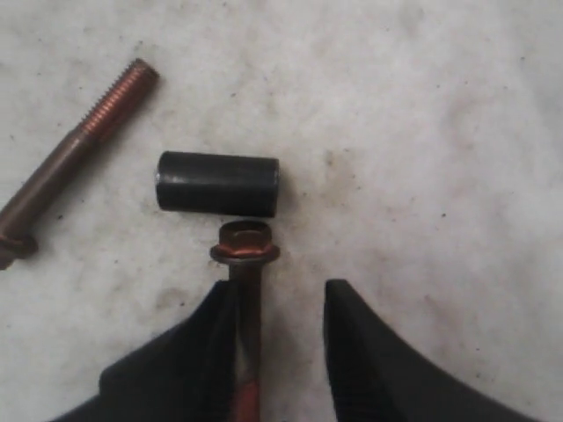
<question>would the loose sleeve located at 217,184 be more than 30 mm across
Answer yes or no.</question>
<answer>No.</answer>
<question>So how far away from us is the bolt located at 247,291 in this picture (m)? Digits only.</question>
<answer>0.124</answer>
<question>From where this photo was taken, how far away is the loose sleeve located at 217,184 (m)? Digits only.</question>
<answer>0.119</answer>
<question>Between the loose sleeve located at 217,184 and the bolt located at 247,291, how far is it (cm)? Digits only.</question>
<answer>3.2</answer>
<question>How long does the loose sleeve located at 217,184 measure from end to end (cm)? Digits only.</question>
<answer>3.4</answer>
